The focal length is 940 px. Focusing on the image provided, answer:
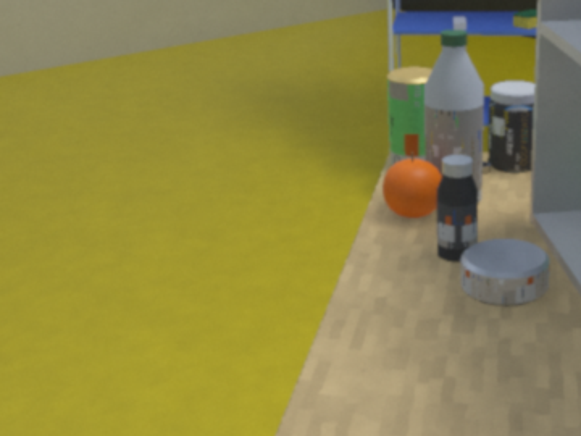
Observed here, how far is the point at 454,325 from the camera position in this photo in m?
0.833

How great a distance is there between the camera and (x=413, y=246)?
39.21 inches

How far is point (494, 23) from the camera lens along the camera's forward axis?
253.4cm

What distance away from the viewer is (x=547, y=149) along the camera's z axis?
996 millimetres
